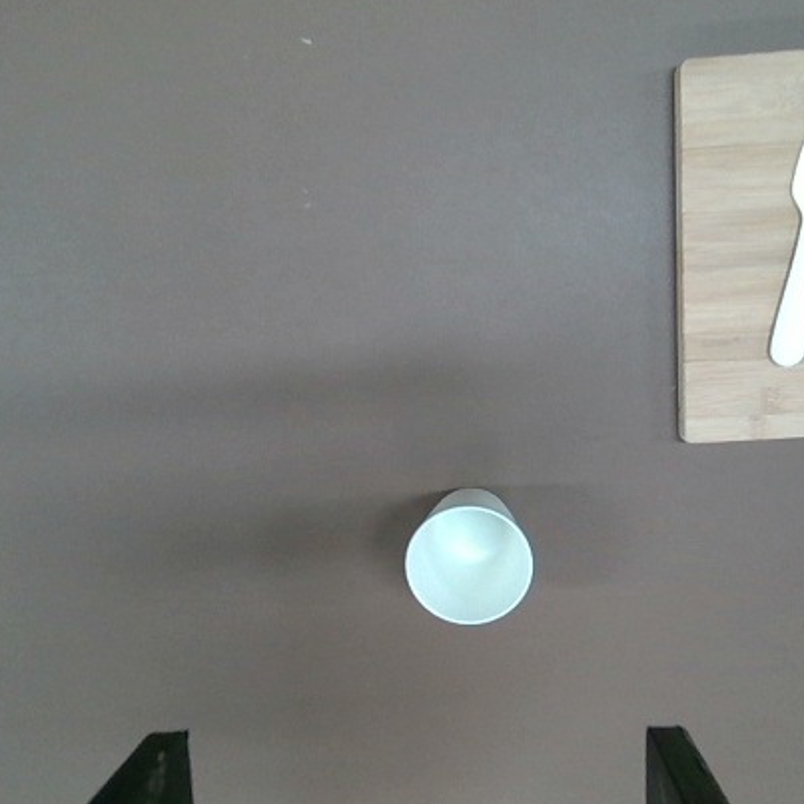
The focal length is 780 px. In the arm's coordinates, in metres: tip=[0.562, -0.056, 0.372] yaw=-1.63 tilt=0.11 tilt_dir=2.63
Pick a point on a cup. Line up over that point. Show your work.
Cup: pixel (471, 565)
Going straight down, the gripper lands at: (473, 431)
Offset right in the picture ≈ 0.000 m
Offset up in the picture ≈ -0.093 m
Picture right, in the arm's axes = (cos(yaw), sin(yaw)) = (cos(-1.63), sin(-1.63)) = (-0.059, -0.998)
Picture up, in the arm's axes = (-sin(yaw), cos(yaw)) = (0.998, -0.059)
Move = offset right · picture right + offset up · picture up = 0.000 · (-0.059, -0.998) + (-0.093) · (0.998, -0.059) = (-0.093, 0.005) m
New position = tip + move = (0.562, -0.056) + (-0.093, 0.005) = (0.469, -0.051) m
Length of the move = √((-0.093)² + 0.005²) = 0.093 m
Already lined up (within 0.02 m)? 0.093 ≥ 0.02, so no
